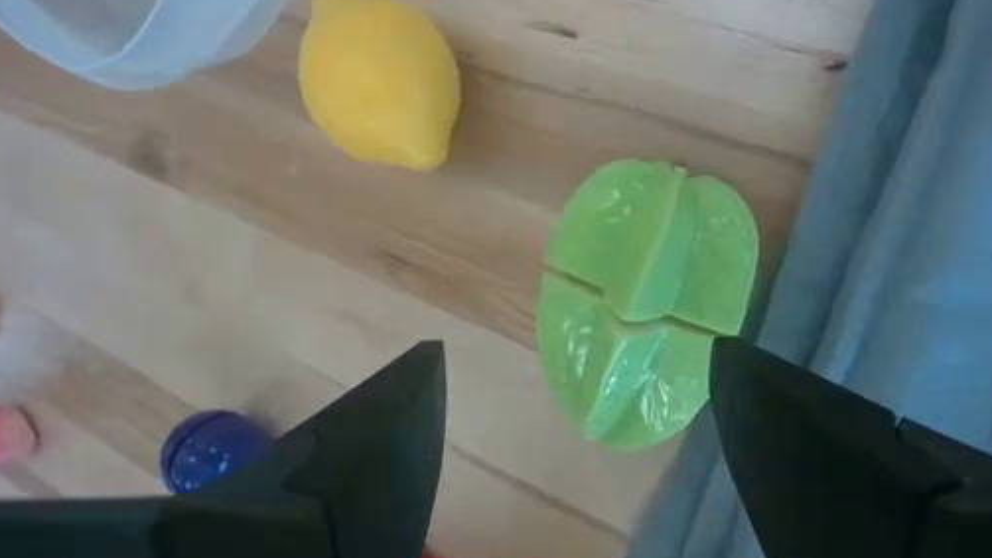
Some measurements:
From the jaws, how far left or right is the grey cloth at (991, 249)? (Unit: millimetres)
Answer:
88 millimeters right
How far is the yellow lemon from the end effector fingertips? (Unit: millimetres)
Answer:
98 millimeters
Compute the depth of the grey cloth in camera coordinates. (Unit: millimetres)
Answer:
132 millimeters
Looking at the wrist camera feed, what's the up/down separation between the grey cloth and the gripper's pointing line? (Unit: millimetres)
Answer:
10 millimeters up
